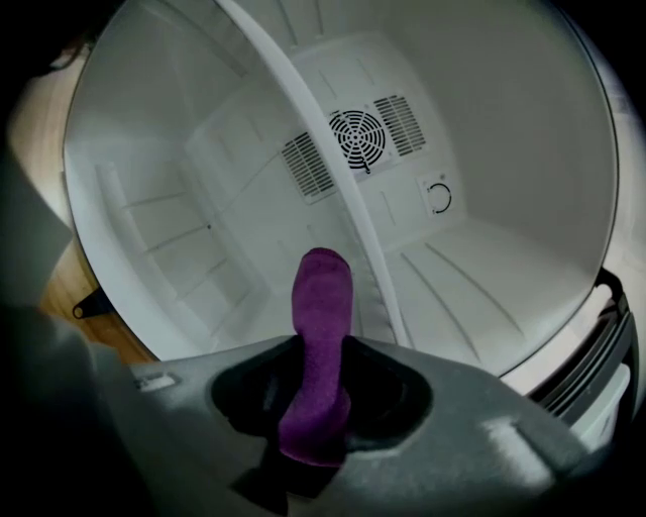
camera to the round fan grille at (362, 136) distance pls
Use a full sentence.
The round fan grille at (362, 136) has a depth from the camera of 16.3 cm.
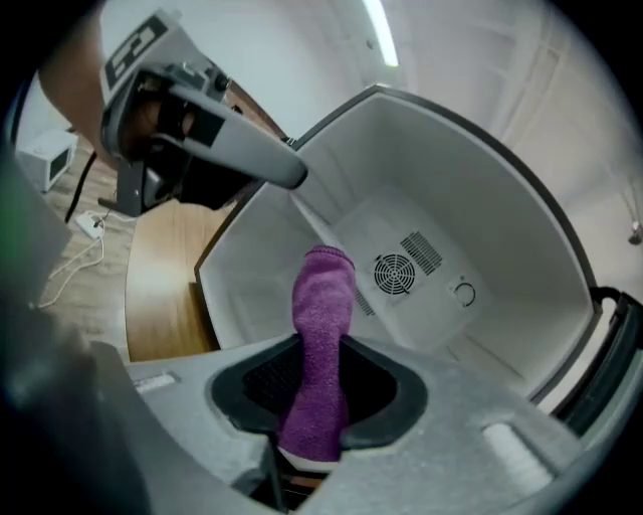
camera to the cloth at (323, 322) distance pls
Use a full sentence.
The cloth at (323, 322) has a depth from the camera of 10.0 cm.
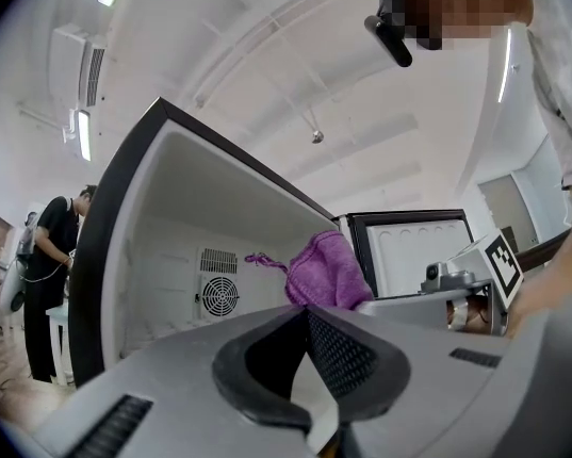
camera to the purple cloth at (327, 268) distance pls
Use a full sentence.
The purple cloth at (327, 268) has a depth from the camera of 13.2 cm.
